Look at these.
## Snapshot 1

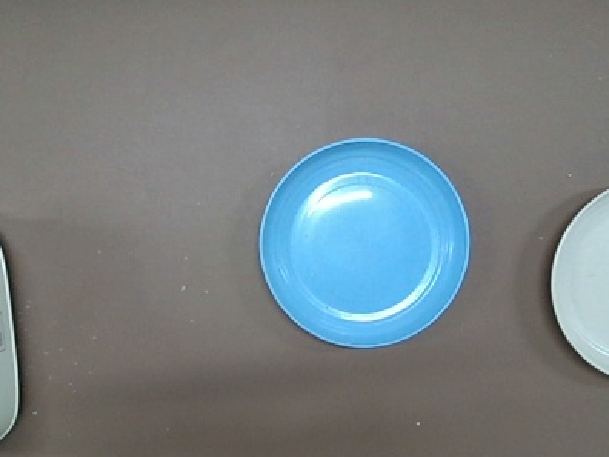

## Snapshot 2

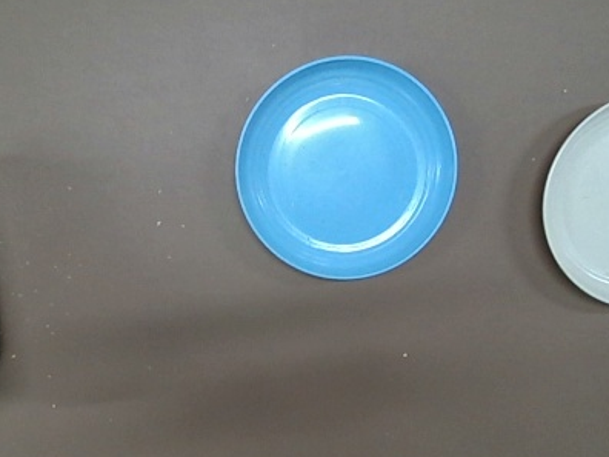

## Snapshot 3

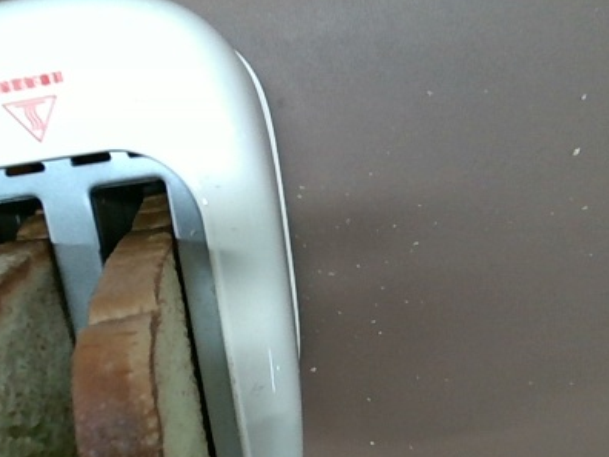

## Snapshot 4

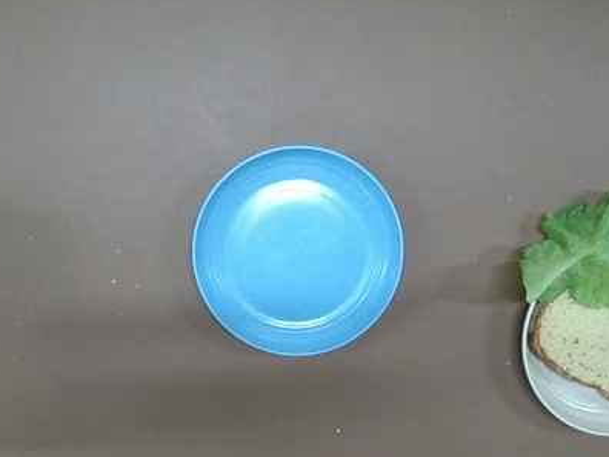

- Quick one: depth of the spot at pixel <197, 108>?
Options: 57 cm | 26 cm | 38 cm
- 57 cm
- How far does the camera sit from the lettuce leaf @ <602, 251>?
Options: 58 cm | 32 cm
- 58 cm
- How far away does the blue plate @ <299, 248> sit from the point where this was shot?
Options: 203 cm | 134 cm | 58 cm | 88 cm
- 58 cm
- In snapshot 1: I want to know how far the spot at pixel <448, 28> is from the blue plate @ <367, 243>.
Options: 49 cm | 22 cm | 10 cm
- 22 cm
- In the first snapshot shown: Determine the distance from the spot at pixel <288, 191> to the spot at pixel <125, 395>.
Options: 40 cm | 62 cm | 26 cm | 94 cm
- 26 cm
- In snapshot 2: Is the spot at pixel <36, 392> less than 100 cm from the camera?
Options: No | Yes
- Yes
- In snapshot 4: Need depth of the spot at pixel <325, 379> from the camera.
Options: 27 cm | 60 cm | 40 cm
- 60 cm
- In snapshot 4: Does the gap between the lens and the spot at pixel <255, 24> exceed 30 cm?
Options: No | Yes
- Yes
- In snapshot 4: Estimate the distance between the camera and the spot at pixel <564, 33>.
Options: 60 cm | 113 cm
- 60 cm
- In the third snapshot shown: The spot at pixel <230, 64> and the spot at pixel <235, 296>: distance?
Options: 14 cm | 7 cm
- 7 cm
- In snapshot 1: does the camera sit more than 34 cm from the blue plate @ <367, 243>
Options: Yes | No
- Yes
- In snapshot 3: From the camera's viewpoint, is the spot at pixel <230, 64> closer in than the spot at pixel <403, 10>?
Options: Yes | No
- Yes
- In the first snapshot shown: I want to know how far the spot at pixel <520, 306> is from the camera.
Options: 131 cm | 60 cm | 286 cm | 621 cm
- 60 cm
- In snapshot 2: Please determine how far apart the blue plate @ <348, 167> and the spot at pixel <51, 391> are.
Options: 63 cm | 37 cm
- 37 cm
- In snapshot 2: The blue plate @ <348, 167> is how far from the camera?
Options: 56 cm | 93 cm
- 56 cm
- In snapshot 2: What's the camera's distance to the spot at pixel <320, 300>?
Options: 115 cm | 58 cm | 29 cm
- 58 cm
